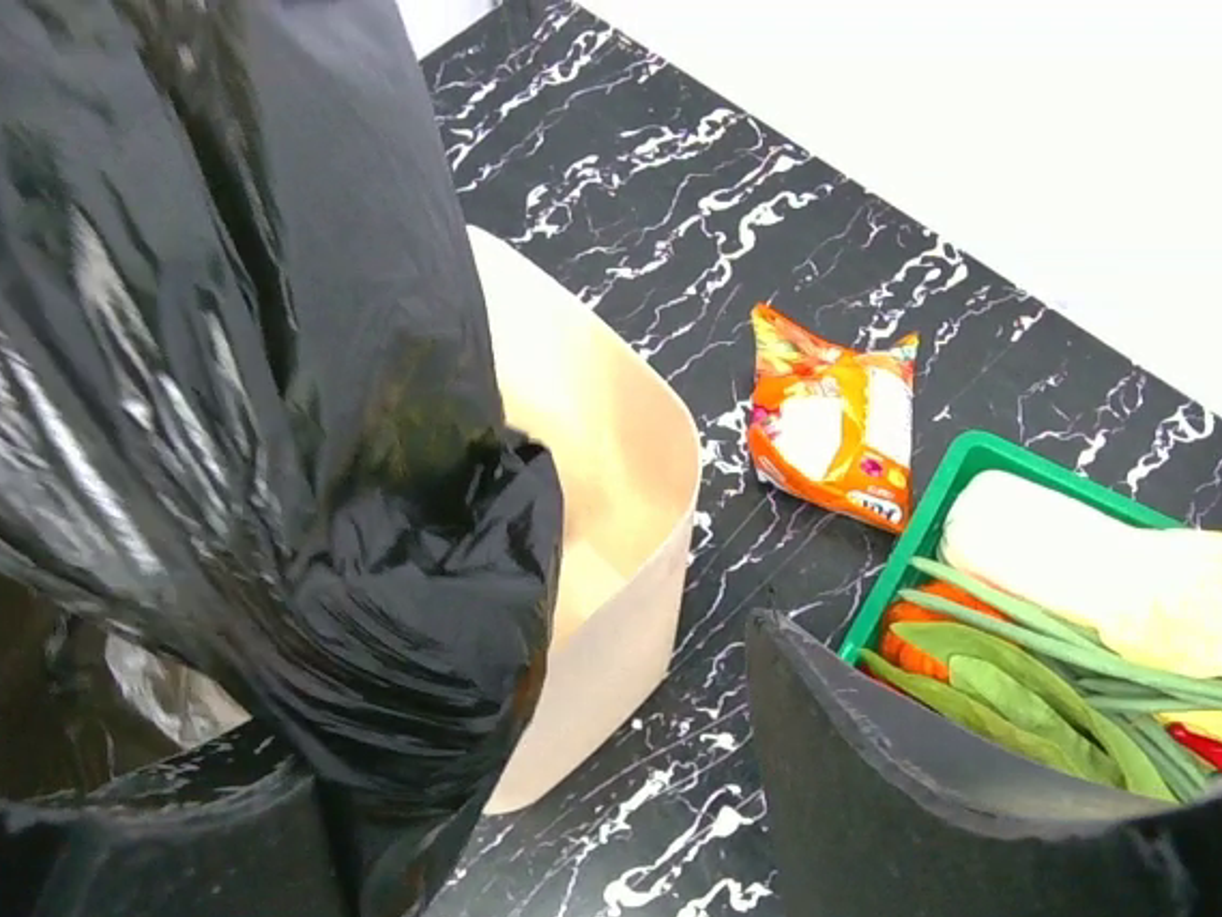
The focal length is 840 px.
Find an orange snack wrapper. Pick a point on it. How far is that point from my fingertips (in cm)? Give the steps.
Where the fingertips would meet: pixel (601, 634), depth ≈ 14.9 cm
Orange snack wrapper: pixel (836, 421), depth ≈ 56.1 cm
Ahead = object depth − fingertip depth = 56.1 − 14.9 = 41.2 cm
Right of the fingertips ≈ 15.2 cm
Down from the fingertips ≈ -8.8 cm
Total distance = √(ahead² + right² + down²) = √(41.2² + 15.2² + (-8.8)²) = 44.8 cm
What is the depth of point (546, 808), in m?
0.52
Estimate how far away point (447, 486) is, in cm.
11.3
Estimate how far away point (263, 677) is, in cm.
9.1
